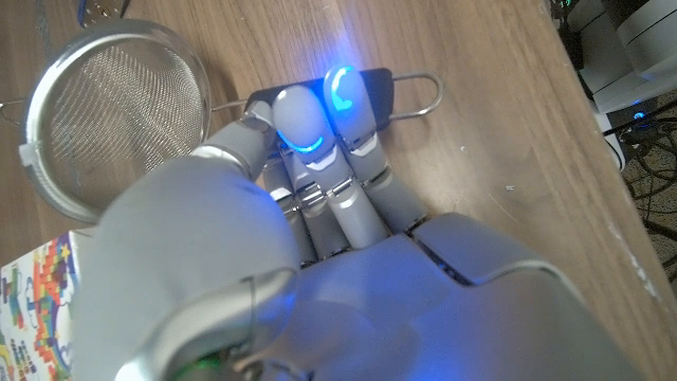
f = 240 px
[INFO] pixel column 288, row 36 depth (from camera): 7.5 inches
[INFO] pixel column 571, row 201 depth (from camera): 5.1 inches
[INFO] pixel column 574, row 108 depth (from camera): 5.1 inches
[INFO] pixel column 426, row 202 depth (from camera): 6.1 inches
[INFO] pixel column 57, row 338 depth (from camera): 5.6 inches
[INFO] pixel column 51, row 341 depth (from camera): 5.7 inches
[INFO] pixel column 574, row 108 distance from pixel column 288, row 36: 7.6 inches
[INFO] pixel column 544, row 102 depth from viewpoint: 5.3 inches
